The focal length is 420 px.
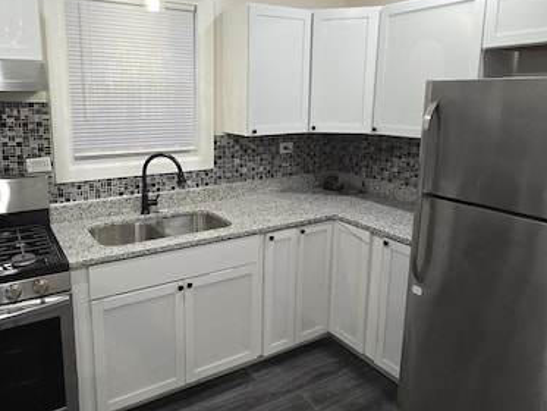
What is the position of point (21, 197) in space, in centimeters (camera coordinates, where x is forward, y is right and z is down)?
(204, -131, -4)

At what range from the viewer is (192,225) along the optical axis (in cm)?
268

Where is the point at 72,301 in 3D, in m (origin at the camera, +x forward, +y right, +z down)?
(1.81, -0.89, 0.42)

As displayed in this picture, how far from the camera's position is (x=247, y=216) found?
255 cm

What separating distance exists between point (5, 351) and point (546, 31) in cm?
269

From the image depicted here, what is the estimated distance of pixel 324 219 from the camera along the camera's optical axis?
2.63 meters

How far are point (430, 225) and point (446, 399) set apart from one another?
0.79 metres

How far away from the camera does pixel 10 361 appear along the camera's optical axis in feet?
5.48

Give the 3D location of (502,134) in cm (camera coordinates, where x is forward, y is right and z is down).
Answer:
(171, 85, -28)

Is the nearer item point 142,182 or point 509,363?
point 509,363

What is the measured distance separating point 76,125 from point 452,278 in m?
2.06

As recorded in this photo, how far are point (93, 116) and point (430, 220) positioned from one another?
186cm

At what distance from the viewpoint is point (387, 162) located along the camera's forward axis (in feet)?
10.1

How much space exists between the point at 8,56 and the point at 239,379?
210 centimetres

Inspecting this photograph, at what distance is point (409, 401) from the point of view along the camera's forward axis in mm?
2254

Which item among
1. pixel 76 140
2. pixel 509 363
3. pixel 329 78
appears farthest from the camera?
pixel 329 78

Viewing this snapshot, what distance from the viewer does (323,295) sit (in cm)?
280

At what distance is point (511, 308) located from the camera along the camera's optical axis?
70.7 inches

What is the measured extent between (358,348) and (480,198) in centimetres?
127

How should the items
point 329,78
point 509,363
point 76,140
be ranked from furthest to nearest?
point 329,78, point 76,140, point 509,363

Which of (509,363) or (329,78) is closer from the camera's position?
(509,363)

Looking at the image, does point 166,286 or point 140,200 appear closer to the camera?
point 166,286

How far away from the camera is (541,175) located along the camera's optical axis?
1632 millimetres
